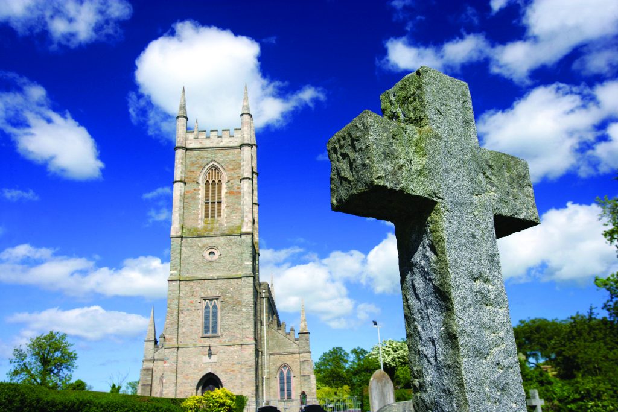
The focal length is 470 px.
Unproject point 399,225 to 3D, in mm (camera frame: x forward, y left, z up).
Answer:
(3230, -619, -137)

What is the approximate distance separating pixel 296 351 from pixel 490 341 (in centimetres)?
3720

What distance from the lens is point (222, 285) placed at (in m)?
35.0

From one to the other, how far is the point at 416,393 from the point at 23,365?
45.3 meters

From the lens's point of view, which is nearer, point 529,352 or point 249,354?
point 249,354

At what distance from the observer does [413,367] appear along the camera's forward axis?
303cm

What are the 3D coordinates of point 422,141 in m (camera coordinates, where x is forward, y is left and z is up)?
(3.11, -0.75, 0.43)

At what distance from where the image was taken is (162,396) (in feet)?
108

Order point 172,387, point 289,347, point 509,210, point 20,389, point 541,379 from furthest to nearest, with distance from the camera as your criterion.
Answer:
point 289,347 → point 172,387 → point 541,379 → point 20,389 → point 509,210

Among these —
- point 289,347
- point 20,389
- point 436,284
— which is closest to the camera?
point 436,284

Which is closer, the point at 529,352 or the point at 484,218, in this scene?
the point at 484,218

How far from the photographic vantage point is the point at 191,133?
4041cm

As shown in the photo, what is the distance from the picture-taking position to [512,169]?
364 centimetres

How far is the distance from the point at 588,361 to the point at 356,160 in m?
31.5

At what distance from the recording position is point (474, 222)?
316 centimetres

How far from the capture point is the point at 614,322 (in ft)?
82.0

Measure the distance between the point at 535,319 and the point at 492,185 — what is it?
64.1 metres

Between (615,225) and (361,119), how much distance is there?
23.4m

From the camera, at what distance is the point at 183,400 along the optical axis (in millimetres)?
28594

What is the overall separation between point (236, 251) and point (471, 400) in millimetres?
33726

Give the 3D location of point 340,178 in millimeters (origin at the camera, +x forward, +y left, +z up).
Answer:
(3102, -209, 179)

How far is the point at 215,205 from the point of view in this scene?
37.6 metres
